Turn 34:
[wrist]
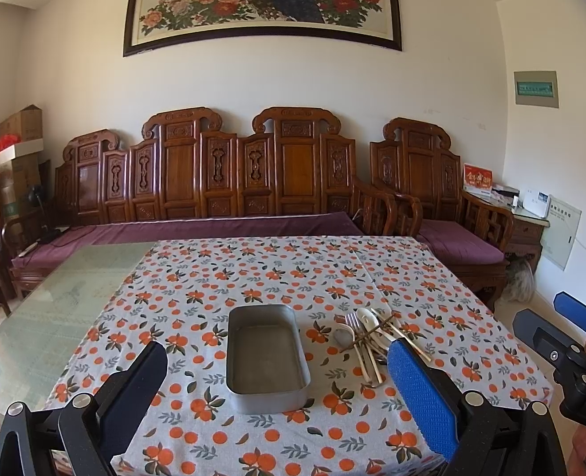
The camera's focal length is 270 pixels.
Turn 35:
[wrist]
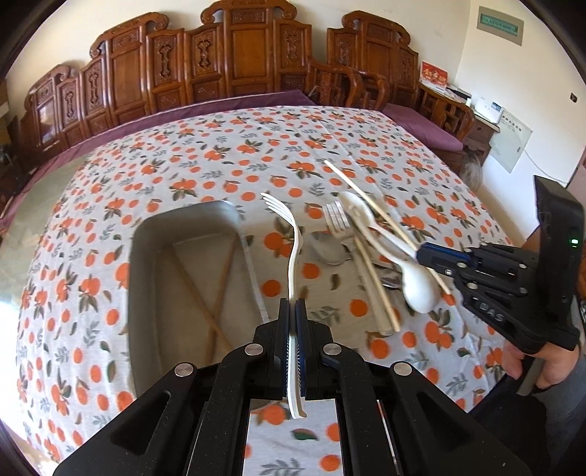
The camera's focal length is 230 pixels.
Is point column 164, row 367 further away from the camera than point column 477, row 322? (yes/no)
no
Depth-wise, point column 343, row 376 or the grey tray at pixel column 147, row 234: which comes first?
point column 343, row 376
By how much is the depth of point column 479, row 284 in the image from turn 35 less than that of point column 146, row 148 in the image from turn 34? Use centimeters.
136
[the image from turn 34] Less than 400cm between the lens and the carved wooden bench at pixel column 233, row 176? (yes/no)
yes
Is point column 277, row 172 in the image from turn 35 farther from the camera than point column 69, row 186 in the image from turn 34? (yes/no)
no
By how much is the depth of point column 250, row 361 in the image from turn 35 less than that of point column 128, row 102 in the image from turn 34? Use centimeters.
133
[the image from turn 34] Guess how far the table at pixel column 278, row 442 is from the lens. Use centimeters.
30
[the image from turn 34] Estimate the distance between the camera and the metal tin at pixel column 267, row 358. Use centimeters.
45
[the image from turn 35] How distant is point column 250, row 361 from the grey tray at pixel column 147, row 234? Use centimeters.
22
